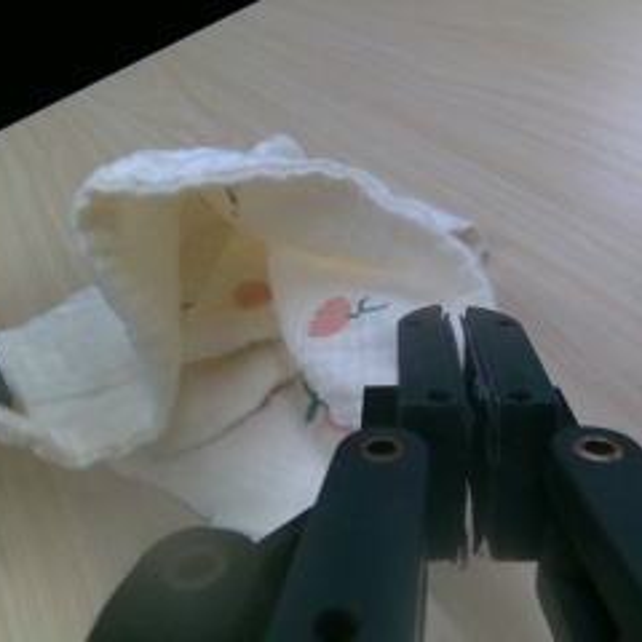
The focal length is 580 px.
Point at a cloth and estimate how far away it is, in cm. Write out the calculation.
Position in the image: (303, 234)
Opposite edges: (163, 487), (319, 159)
Size in the image = √((319 − 163)² + (487 − 159)²) = 363 px
Physical size ≈ 11.2 cm
Depth = focal length × physical size / size in the image = 580 × 11.2 / 363 = 17.9 cm
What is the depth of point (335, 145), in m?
0.305
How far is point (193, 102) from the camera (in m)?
0.391
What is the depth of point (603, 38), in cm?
31.9
